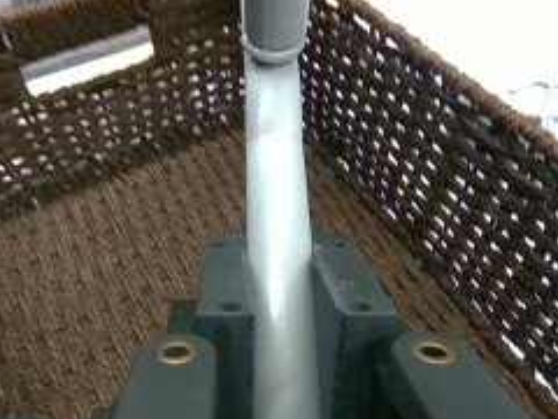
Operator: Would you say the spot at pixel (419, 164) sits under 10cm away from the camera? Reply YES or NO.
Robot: NO.
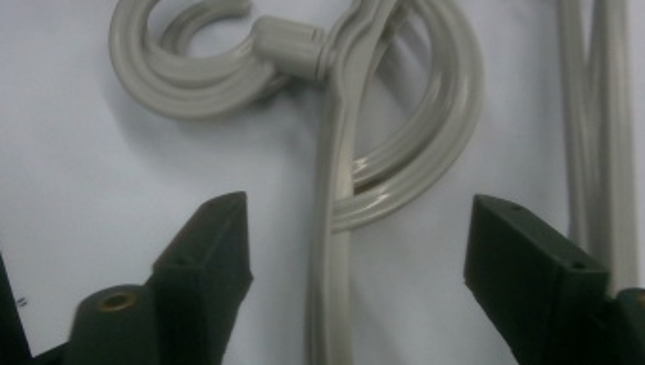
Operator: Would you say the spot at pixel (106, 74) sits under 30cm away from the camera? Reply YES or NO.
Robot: YES.
